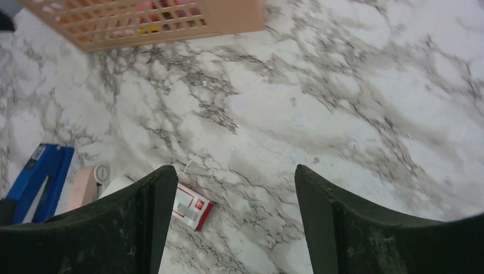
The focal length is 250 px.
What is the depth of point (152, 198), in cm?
11.0
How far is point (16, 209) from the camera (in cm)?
30.3
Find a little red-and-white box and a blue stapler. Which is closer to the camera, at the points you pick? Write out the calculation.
Little red-and-white box: pixel (192, 205), depth ≈ 28.5 cm
Blue stapler: pixel (45, 168), depth ≈ 33.4 cm
Comparison: 28.5 < 33.4
Closer to the camera: little red-and-white box
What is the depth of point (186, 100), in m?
0.349
